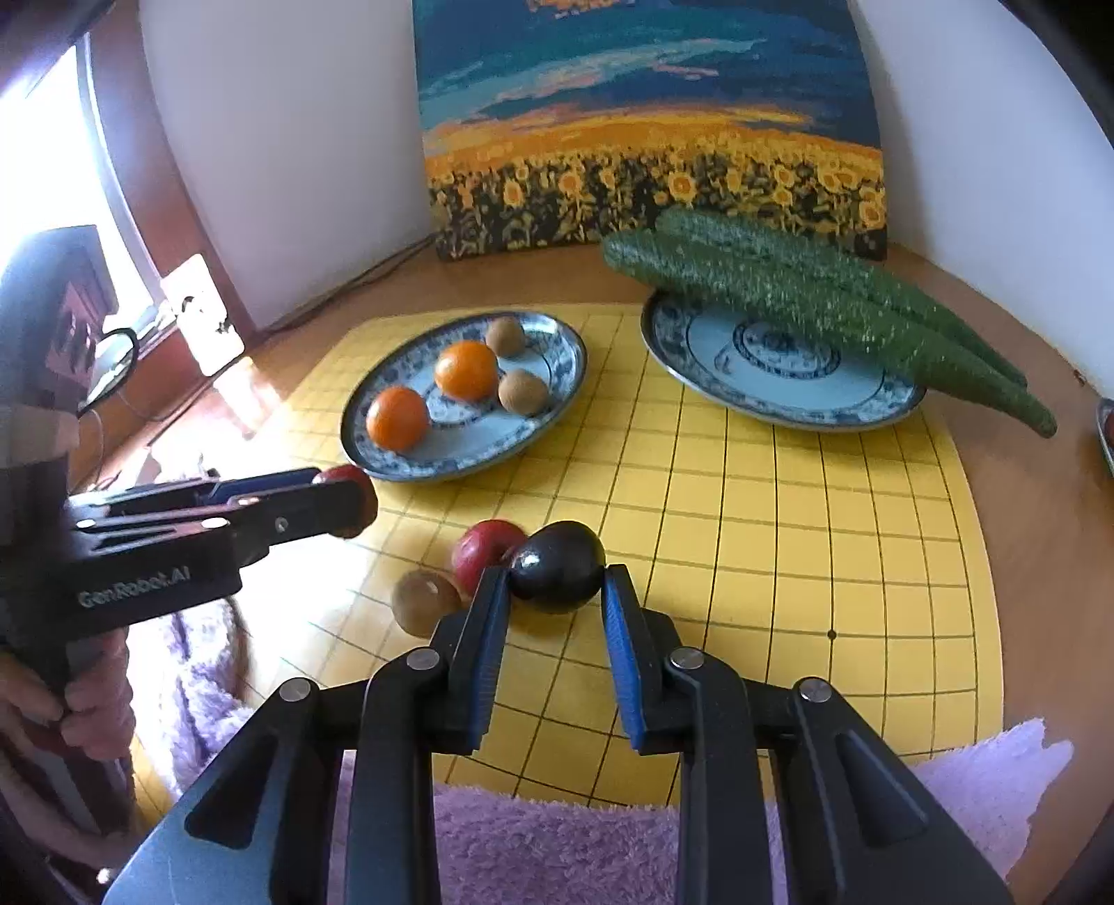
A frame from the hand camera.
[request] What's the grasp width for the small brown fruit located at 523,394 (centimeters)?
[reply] 2.5
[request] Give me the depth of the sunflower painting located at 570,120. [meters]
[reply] 0.324
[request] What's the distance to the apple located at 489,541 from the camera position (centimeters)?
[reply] 14.3
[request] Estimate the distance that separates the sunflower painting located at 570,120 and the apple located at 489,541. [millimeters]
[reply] 413
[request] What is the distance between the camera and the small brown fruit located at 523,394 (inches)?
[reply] 8.1
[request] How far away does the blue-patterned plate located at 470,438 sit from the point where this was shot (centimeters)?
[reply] 21.5
